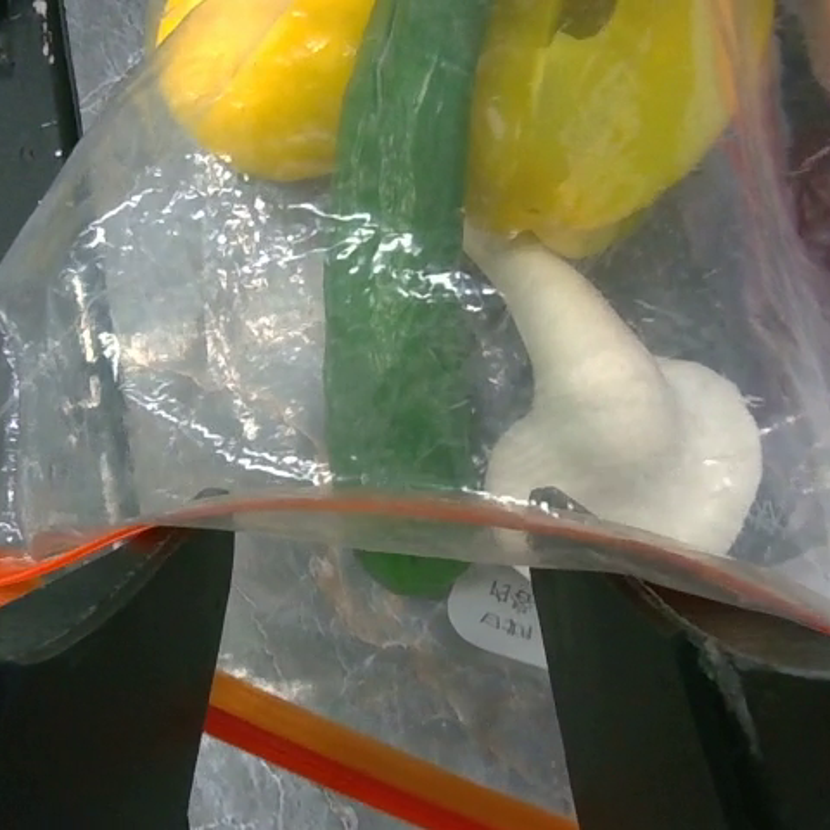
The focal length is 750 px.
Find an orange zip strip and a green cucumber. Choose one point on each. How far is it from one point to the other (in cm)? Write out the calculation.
Orange zip strip: pixel (255, 721), depth: about 13.6 cm
Green cucumber: pixel (398, 336), depth: about 13.0 cm
Offset in the image plane: about 7.4 cm
Depth offset = 13.6 - 13.0 = 0.6 cm
Straight-line distance = sqrt(offset in the image plane^2 + depth offset^2) = sqrt(7.4^2 + 0.6^2) = 7.4 cm
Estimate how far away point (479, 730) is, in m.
0.178
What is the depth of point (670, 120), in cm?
13.5
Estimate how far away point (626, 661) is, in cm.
8.9
